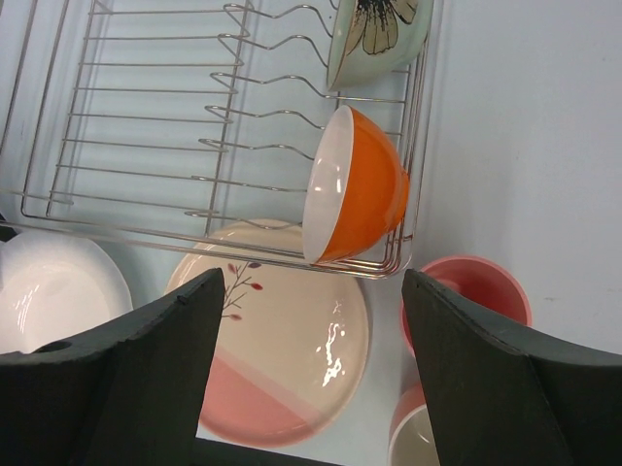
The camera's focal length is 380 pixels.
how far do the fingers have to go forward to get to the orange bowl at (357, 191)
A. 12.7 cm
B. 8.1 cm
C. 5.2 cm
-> B.
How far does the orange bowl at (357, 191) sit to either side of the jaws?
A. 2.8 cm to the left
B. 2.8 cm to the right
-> B.
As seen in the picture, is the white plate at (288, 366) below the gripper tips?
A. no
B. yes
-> B.
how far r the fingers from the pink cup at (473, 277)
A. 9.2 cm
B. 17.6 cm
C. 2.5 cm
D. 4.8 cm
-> B.
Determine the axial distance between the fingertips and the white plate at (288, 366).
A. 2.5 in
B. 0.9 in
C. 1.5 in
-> C.
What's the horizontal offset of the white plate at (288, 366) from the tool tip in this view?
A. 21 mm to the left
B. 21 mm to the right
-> A.
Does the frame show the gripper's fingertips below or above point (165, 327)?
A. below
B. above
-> B.
